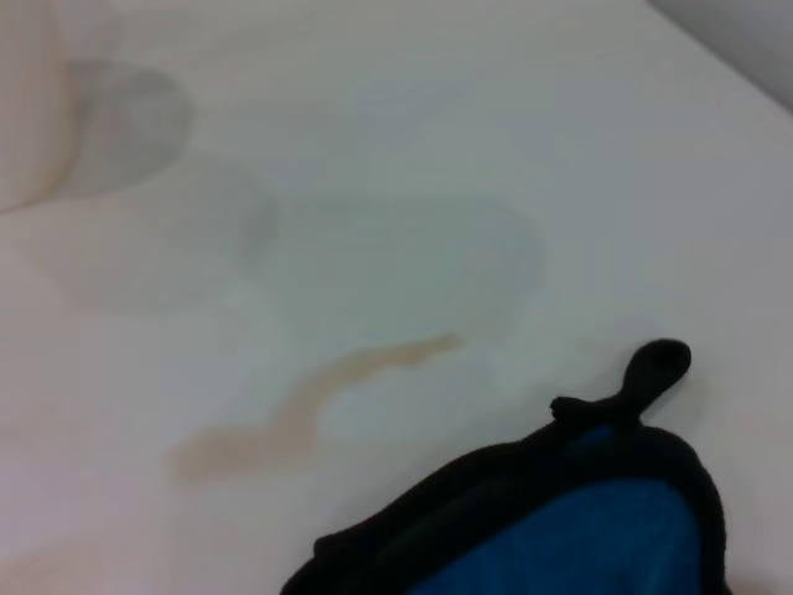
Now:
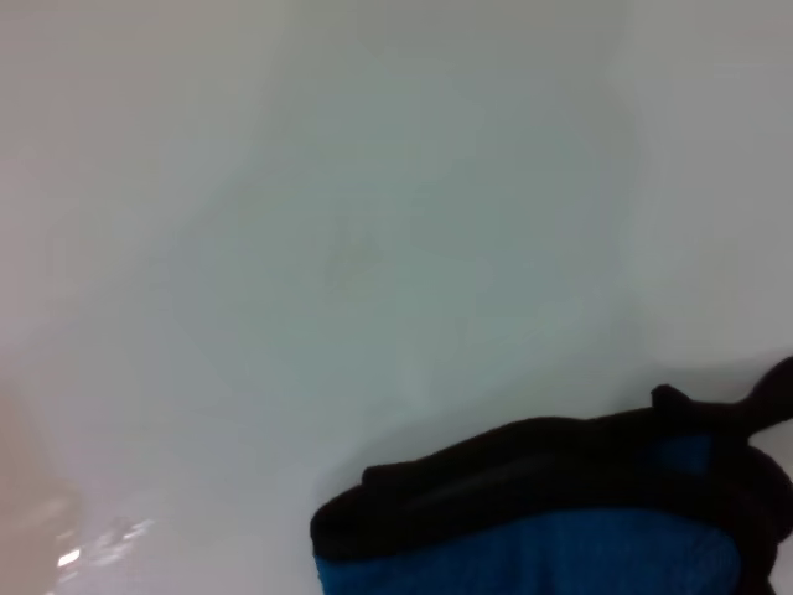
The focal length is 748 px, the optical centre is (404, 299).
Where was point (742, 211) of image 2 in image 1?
out of view
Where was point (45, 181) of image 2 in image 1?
out of view
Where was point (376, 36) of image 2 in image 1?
[385, 452]
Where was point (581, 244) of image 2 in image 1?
out of view
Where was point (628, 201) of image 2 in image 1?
out of view
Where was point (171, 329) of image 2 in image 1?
out of view
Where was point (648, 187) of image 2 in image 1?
out of view
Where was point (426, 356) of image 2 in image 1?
out of view
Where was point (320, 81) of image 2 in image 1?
[328, 507]
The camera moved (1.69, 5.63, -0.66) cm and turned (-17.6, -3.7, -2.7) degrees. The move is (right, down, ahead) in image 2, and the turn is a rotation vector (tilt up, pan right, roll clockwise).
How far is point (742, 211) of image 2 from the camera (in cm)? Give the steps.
Match in image 1: out of view, so can't triangulate
Depth ≈ 22.2 cm
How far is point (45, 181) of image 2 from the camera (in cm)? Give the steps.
Match in image 1: out of view, so can't triangulate
Depth ≈ 21.7 cm
